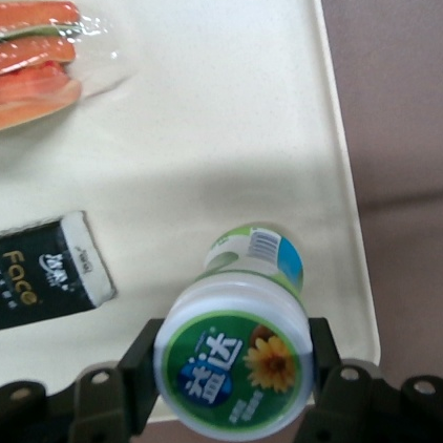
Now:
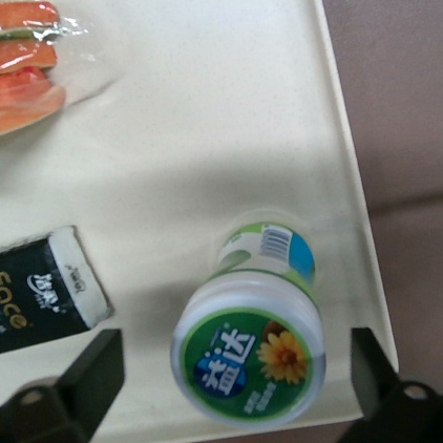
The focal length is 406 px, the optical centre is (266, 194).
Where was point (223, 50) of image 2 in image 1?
[230, 54]
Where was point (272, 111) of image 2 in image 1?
[273, 112]
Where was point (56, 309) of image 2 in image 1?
[65, 287]
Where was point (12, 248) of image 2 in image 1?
[25, 229]
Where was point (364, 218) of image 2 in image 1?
[355, 218]
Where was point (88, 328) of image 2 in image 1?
[94, 306]
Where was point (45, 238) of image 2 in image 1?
[57, 221]
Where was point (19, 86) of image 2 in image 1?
[42, 79]
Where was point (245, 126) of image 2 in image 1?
[247, 124]
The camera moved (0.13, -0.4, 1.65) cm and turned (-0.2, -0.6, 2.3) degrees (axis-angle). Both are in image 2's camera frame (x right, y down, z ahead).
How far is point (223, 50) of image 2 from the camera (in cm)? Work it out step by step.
Same point in image 1: (230, 54)
Lens distortion: small
Corrected for the turn = (230, 54) rotated by (0.2, 0.6, -2.3) degrees = (229, 54)
Shift in x = 229 - 223 = 6 px, too small to triangulate
Estimated depth ≈ 19.1 cm
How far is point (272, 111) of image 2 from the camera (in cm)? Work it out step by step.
Same point in image 1: (273, 112)
Lens distortion: small
Corrected for the turn = (273, 112) rotated by (0.2, 0.6, -2.3) degrees = (274, 110)
Shift in x = 274 - 272 = 2 px, too small to triangulate
Estimated depth ≈ 19.6 cm
